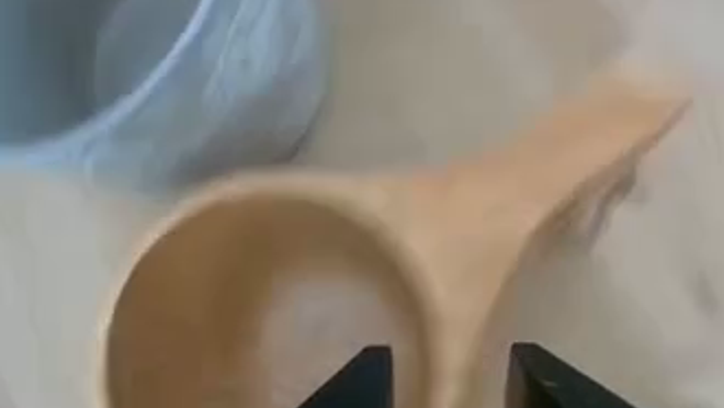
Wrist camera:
What is the distance between the camera and the spot at <404, 40> (cm)?
38.8 cm

Relative to the spot at <84, 14>, how far back does the spot at <578, 270> sit (cm)?
11.0 cm

Let me know whether the spot at <650, 31> is farther from the camera than 20 cm.
Yes

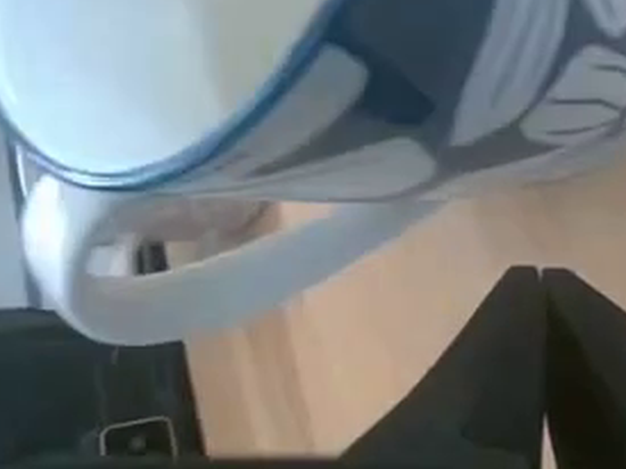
What is the distance between the camera and the spot at <579, 447> (cm)?
7.8 cm

Let me know whether the spot at <613, 399> is farther from the camera than 10 cm.
No

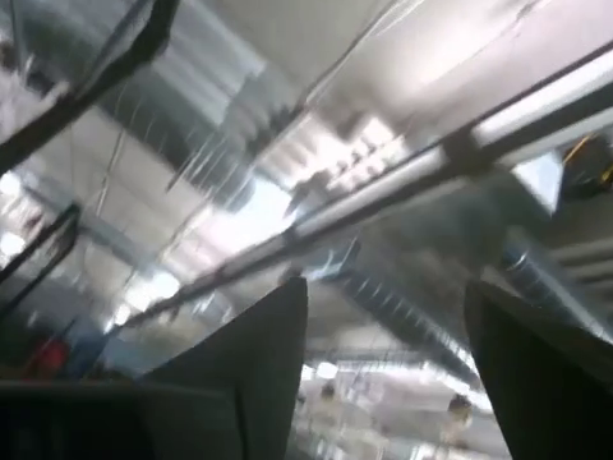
What is the distance between the camera and the spot at <291, 306> (cm)?
9.4 cm

Let me know whether the spot at <575, 42> is farther from the camera than 200 cm.
No

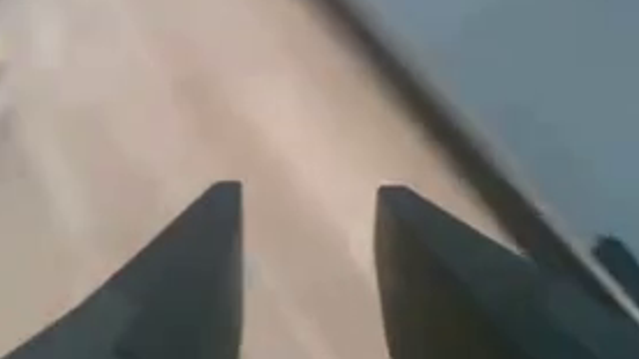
What is the distance between the camera and the spot at <302, 79> (cm)?
59.0 cm

Let me know whether the spot at <151, 49> is farther from the camera than 32 cm.
Yes

